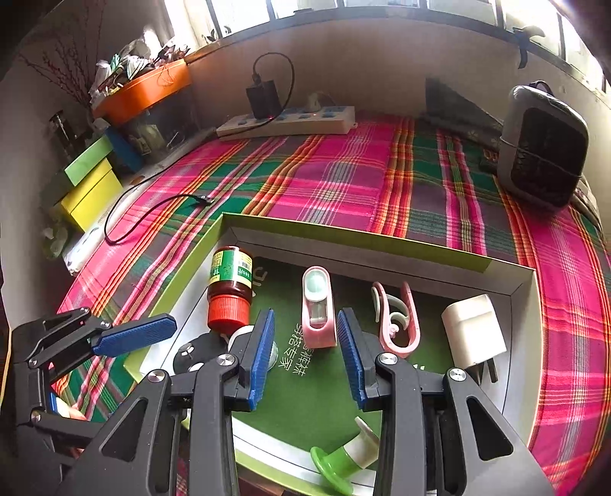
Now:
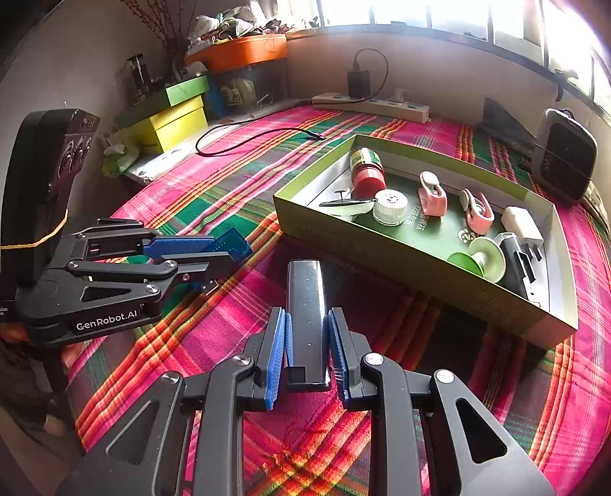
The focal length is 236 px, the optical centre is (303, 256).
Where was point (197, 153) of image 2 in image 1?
[105, 238]
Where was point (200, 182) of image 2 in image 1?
[102, 291]
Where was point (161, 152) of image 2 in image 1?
[83, 232]
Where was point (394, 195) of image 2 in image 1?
hidden
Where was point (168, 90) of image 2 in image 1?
[69, 168]
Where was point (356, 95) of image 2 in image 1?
[262, 115]
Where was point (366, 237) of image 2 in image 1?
hidden
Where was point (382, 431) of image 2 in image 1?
on the gripper
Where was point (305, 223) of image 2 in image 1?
hidden
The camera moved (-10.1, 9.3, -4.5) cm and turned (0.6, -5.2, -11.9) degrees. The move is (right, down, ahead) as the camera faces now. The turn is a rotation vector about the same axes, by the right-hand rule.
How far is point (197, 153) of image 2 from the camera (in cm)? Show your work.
In image 1: (105, 238)
Lens distortion: too large to triangulate
Estimated depth ≈ 36.7 cm
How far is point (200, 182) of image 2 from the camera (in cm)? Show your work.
In image 1: (102, 291)
Lens distortion: too large to triangulate
Estimated depth ≈ 28.1 cm
